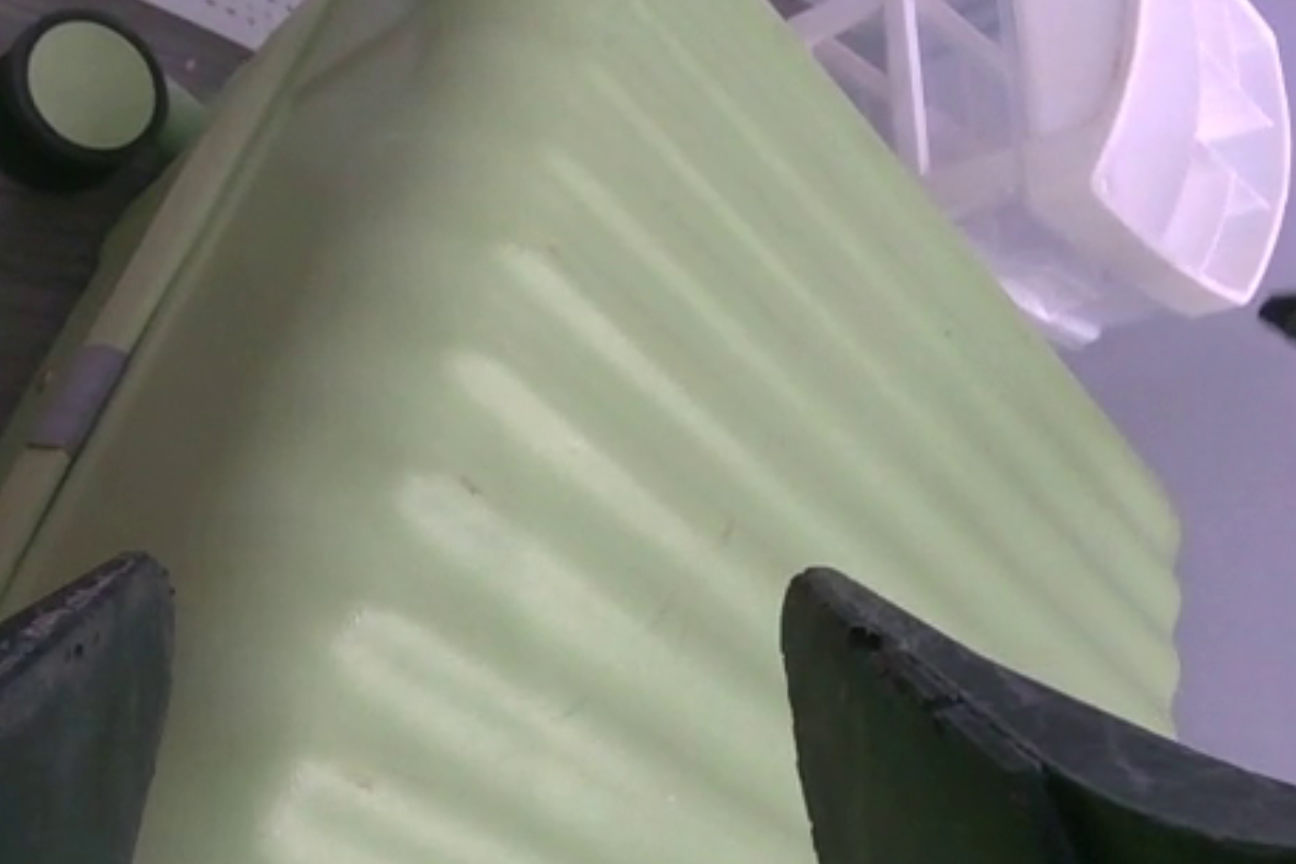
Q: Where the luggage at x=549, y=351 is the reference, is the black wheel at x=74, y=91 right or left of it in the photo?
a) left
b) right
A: a
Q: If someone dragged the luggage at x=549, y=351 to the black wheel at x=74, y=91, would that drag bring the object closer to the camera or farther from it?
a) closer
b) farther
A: b
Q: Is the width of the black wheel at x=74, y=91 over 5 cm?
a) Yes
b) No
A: a
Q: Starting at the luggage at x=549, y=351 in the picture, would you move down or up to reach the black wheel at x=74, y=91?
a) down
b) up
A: b
